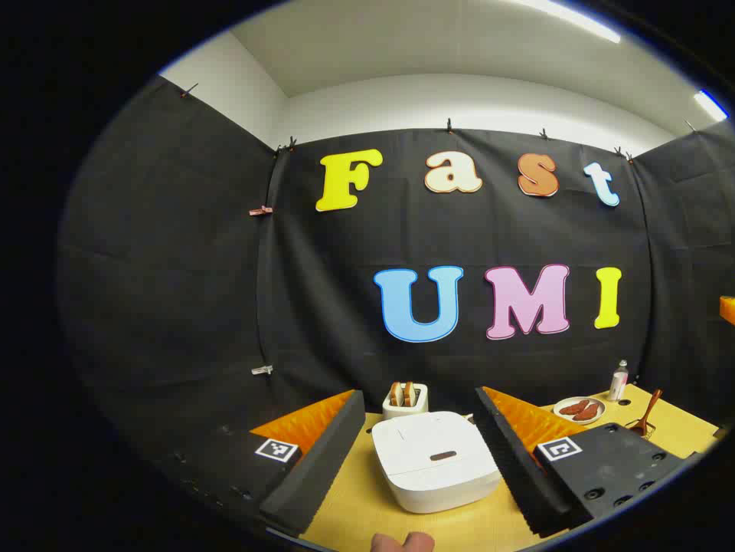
Input: At what distance from the camera does the spot at pixel (426, 267) appear in cm?
Output: Estimated at 88.4 cm.
Input: Range to the spot at pixel (360, 221) in cm?
Output: Depth: 94.8 cm.
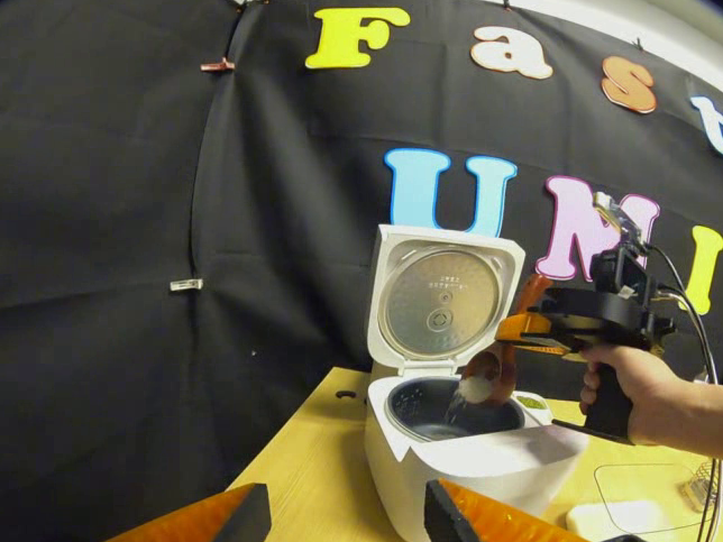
Input: At what distance from the camera does the spot at pixel (285, 170) appear in cm?
Output: Estimated at 89.9 cm.
Input: Range to the spot at pixel (302, 355) in cm?
Output: Depth: 97.2 cm.
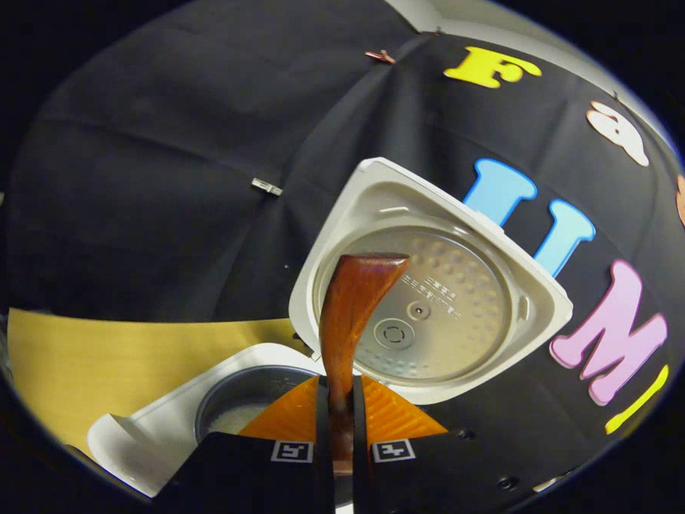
Input: At what distance from the camera does the lid at (436, 299) appear in cm?
Output: Estimated at 20.2 cm.
Input: Range to the spoon at (349, 314) in cm?
Output: Depth: 10.0 cm.
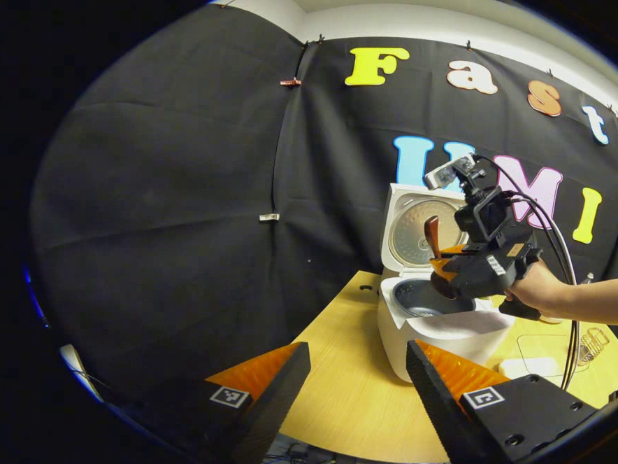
Input: At what distance from the camera does the round wooden table at (354, 407) appear in cm?
Output: Estimated at 28.5 cm.
Input: Range to the spot at pixel (181, 276) in cm?
Output: Depth: 63.4 cm.
